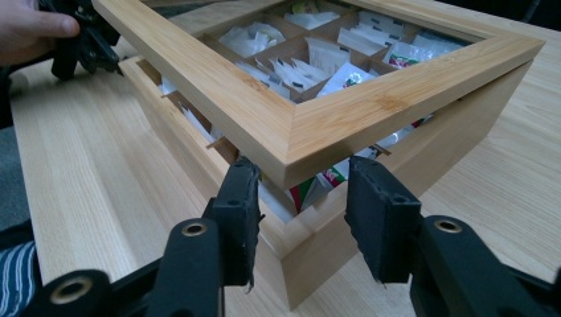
- Work out how far the surface at 155,204 is from the camera's viewpoint. (Unit: centimetres) Answer in JSON.
- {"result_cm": 23.2}
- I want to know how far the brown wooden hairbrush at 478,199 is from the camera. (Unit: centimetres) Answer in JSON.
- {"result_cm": null}
- What's the depth of the surface at 289,93 in this frame? (Unit: centimetres) Answer in JSON.
- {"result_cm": 19.5}
- What depth would a depth sensor at the camera report for the lid at 218,86? (Unit: centimetres) Answer in JSON.
- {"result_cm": 11.6}
